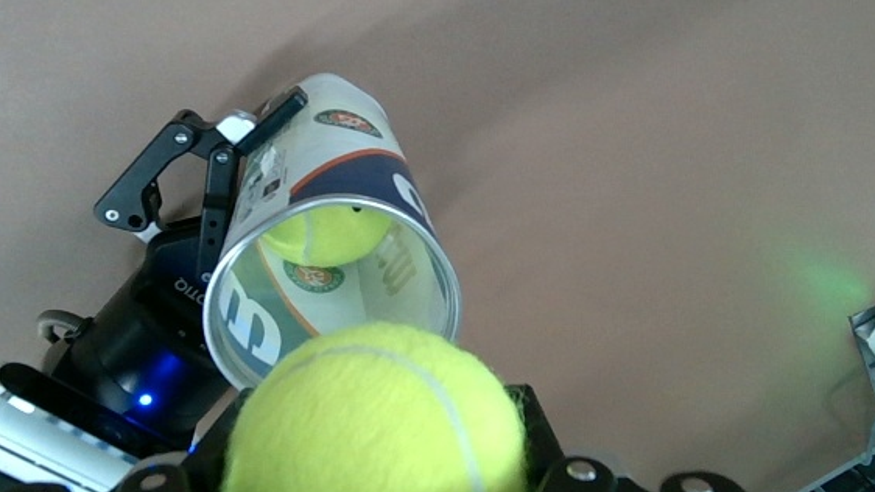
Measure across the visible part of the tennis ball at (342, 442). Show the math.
True size ~ 5.7 cm
Opposite edges: (229, 442), (523, 442)
Apparent size = 523 - 229 = 294 px
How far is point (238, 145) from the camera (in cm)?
27.6
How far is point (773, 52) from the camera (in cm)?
41.2
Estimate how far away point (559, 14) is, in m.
0.371
